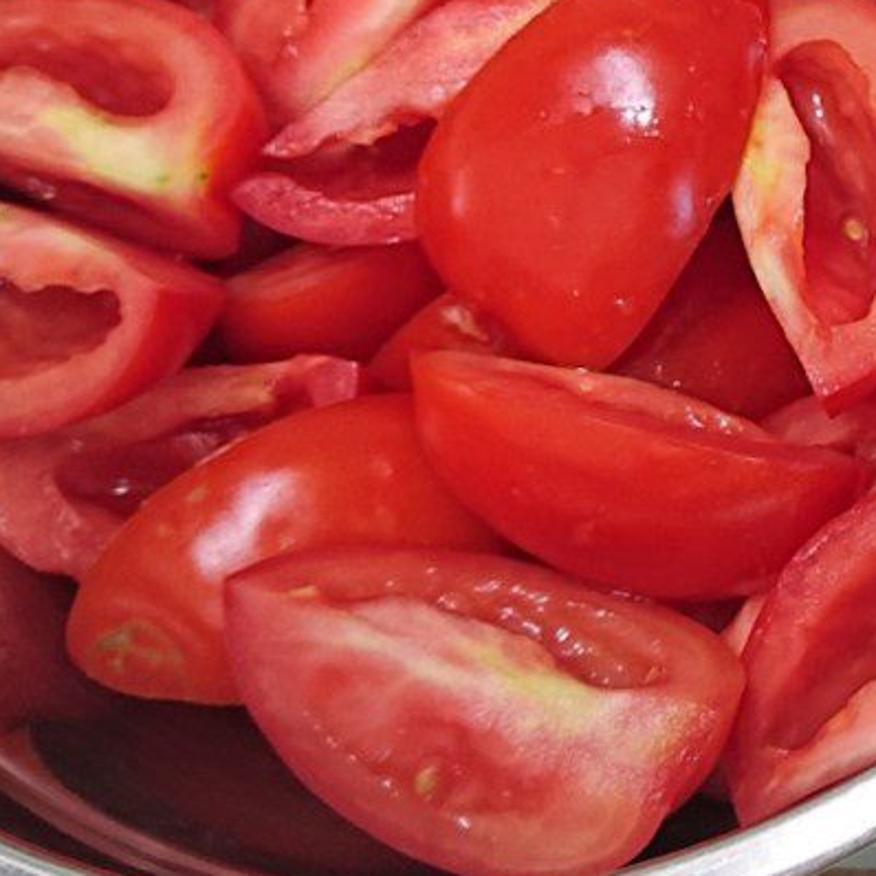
Tell me the distance from the viewpoint to the pile of cut tomatoes at pixel [595, 203]. Use centimetres. Roughly is fine.

approx. 38 centimeters

How far is the surface at [18, 227] from me, looking through this camera? Use centimetres. Roughly is fine.

approx. 41 centimeters

What's the spatial distance between the surface at [357, 152] and the tomato at pixel [483, 707]? Use centimetres. Roughly is fine.

approx. 9 centimeters

What's the spatial distance between the pile of cut tomatoes at pixel [595, 203] and the surface at [254, 392]? Use centimetres. Roughly is fine.

approx. 6 centimeters

